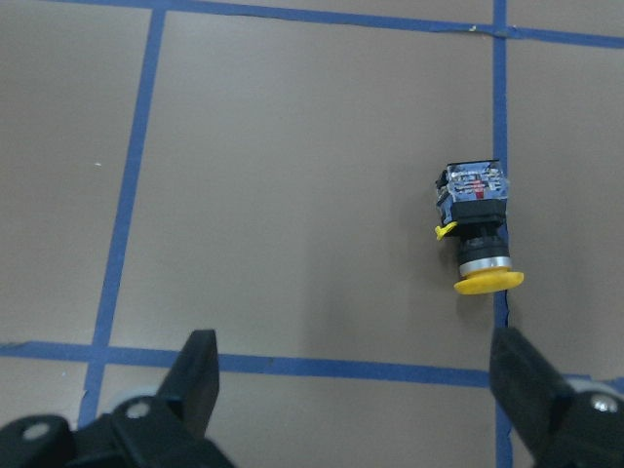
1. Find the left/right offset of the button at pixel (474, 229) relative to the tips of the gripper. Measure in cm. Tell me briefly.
7.6cm right or so.
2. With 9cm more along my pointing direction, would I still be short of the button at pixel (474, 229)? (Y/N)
Y
